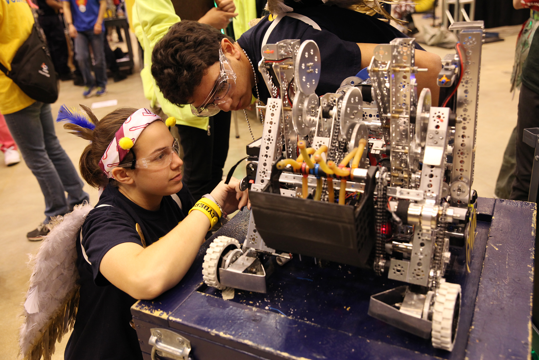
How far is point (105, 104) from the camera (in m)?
5.324
